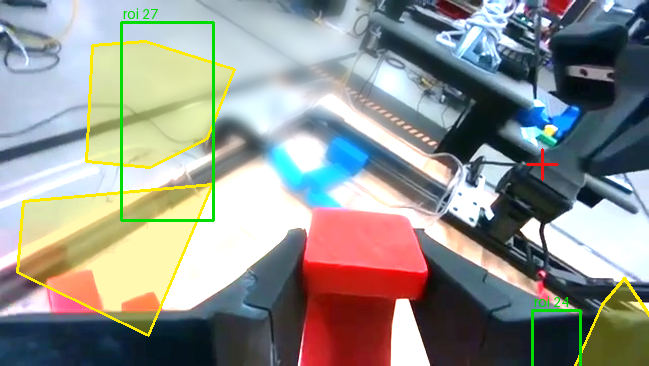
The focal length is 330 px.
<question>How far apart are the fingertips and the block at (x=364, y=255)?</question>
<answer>That's about 25 millimetres.</answer>
